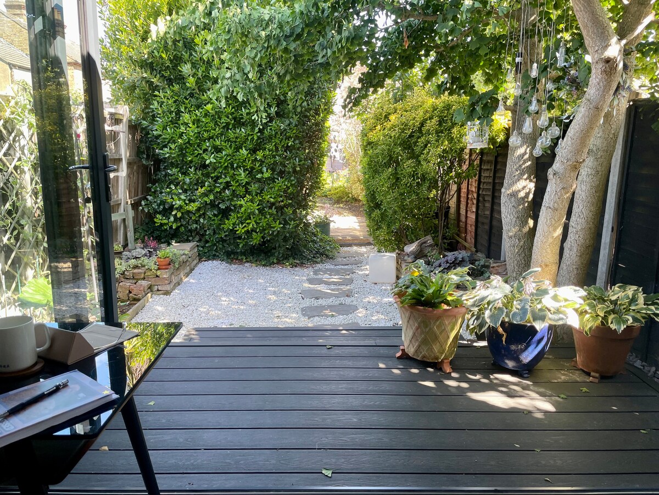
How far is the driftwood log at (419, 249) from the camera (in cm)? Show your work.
Opposite edges: (405, 255), (434, 242)
True size: about 34.4 cm
Size in pixels = sqrt((434 - 405)^2 + (255 - 242)^2) = 32 px
Focal length: about 510 px
Distance = focal length * true size / size in pixels = 510 * 34.4 / 32 = 548.2 cm
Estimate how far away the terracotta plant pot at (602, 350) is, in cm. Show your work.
Opposite edges: (572, 330), (640, 330)
True size: about 33.5 cm
Size in pixels = 640 - 572 = 68 px
Distance = focal length * true size / size in pixels = 510 * 33.5 / 68 = 251.2 cm
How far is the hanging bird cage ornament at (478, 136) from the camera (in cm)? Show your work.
Opposite edges: (477, 120), (477, 148)
True size: about 25.4 cm
Size in pixels = 148 - 120 = 28 px
Distance = focal length * true size / size in pixels = 510 * 25.4 / 28 = 462.6 cm
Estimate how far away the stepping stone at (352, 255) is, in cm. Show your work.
Opposite edges: (337, 254), (364, 254)
True size: about 38.1 cm
Size in pixels = 364 - 337 = 27 px
Distance = focal length * true size / size in pixels = 510 * 38.1 / 27 = 719.7 cm
